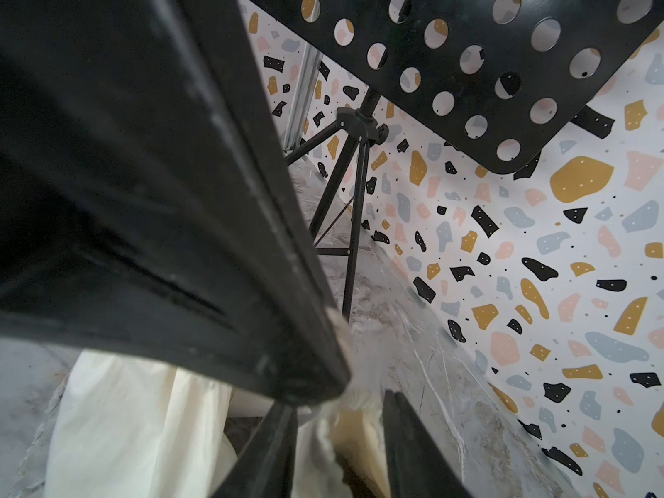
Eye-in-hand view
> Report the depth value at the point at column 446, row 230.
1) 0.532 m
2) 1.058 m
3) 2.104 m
1
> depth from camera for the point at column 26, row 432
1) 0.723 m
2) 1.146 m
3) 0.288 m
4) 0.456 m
3
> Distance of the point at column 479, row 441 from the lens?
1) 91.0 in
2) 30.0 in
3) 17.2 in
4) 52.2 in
3
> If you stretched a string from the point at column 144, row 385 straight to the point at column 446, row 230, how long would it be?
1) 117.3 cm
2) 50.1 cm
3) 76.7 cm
2
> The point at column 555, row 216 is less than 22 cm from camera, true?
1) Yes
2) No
2
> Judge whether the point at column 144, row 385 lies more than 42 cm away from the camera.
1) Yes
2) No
2
